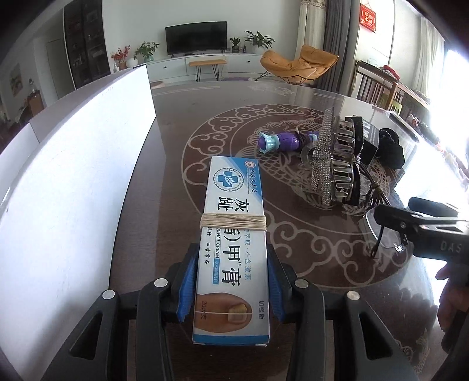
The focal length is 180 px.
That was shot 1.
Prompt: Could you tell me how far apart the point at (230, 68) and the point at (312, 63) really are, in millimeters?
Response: 1161

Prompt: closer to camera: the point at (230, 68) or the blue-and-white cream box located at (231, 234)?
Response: blue-and-white cream box located at (231, 234)

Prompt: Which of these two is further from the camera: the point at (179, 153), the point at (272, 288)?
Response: point at (179, 153)

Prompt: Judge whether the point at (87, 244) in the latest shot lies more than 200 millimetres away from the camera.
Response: No

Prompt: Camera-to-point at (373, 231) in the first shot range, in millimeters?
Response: 147

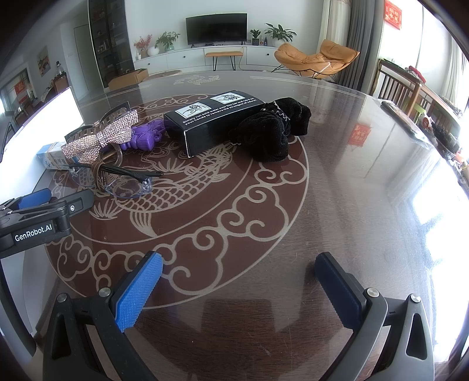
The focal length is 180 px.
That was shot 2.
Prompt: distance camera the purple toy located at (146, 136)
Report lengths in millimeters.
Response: 185

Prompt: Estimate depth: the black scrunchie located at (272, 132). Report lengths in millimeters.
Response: 165

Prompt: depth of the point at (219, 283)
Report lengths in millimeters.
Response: 118

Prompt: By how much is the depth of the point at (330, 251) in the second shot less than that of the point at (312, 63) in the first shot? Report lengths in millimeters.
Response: 1451

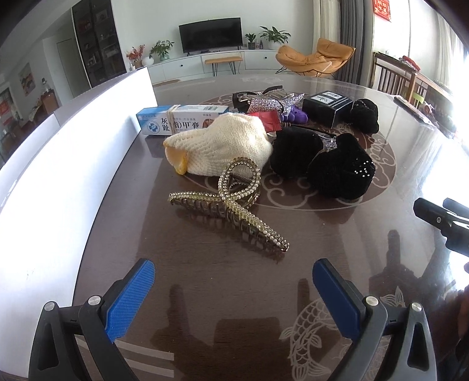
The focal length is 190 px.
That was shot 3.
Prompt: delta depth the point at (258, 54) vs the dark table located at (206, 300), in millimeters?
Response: 2080

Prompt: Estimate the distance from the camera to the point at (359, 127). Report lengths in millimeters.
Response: 272

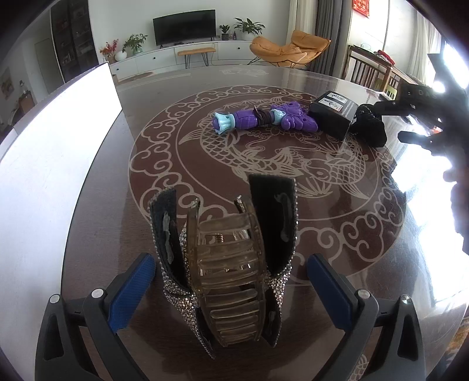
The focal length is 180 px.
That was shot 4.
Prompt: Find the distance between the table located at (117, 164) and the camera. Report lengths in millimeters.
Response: 181

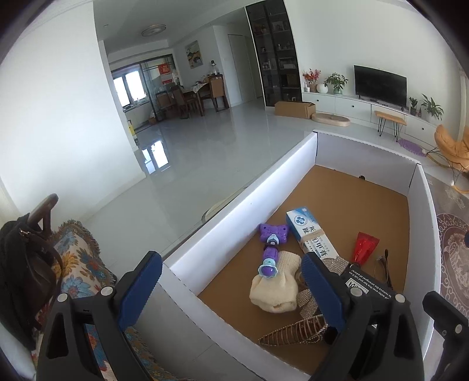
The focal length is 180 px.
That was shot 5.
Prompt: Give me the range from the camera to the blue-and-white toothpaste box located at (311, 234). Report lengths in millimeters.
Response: 290

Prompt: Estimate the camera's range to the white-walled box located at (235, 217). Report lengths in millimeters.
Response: 294

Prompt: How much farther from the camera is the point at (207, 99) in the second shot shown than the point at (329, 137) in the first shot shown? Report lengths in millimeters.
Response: 66

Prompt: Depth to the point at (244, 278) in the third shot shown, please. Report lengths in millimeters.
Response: 132

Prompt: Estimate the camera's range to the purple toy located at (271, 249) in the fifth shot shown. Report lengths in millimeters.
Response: 275

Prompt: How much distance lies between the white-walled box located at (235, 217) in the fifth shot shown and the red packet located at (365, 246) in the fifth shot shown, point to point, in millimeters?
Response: 231

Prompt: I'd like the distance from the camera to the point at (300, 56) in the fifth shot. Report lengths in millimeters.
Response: 2183

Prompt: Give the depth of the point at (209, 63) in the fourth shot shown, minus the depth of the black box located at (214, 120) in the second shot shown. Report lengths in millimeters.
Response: 1858

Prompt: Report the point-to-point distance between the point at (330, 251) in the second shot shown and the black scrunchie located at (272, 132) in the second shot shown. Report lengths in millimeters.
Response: 121

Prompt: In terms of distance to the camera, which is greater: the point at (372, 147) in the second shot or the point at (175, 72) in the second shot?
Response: point at (175, 72) in the second shot

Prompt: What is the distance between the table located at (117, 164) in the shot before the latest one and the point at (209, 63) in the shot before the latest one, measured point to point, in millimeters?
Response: 2723

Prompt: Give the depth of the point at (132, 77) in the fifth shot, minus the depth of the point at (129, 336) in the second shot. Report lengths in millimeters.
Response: 3489

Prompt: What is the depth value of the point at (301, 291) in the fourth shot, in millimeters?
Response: 110

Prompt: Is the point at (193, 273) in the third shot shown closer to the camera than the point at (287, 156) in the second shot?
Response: Yes

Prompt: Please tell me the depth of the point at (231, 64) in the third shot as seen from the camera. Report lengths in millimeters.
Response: 2308

